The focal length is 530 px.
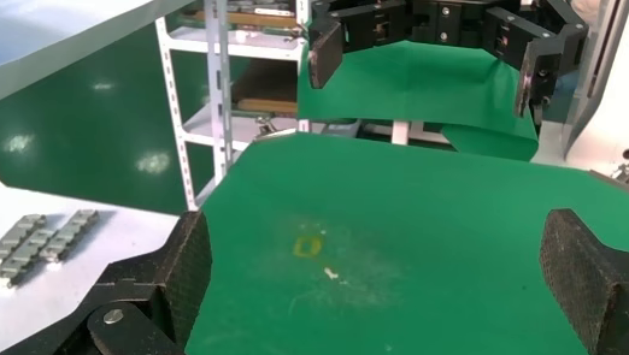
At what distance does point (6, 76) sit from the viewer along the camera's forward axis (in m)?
0.368

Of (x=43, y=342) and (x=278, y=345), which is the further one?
(x=278, y=345)

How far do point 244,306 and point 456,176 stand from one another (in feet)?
1.359

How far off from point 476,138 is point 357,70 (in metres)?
0.422

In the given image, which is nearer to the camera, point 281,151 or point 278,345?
point 278,345

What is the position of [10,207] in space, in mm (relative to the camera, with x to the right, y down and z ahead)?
(-502, 50, 883)

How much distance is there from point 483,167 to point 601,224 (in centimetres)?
19.8

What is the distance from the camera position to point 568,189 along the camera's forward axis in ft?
2.617

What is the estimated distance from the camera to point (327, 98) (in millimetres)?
1609

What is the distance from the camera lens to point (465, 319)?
22.03 inches

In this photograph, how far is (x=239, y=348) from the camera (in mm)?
514

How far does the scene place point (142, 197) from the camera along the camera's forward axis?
2.213 m

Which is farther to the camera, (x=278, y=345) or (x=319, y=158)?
(x=319, y=158)

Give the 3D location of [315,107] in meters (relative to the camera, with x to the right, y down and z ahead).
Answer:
(0.004, -0.214, 1.624)

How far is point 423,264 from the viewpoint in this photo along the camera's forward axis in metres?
0.634

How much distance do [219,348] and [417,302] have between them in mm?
220

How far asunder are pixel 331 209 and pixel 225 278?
0.191m

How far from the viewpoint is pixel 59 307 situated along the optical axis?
0.697 meters

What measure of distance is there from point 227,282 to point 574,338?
381mm

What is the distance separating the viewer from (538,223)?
0.714 metres

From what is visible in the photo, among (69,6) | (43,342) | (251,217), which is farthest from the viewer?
(251,217)

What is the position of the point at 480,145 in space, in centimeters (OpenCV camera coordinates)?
(51.1, -10.0, 159.7)

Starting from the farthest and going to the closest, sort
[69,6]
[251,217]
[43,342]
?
1. [251,217]
2. [69,6]
3. [43,342]
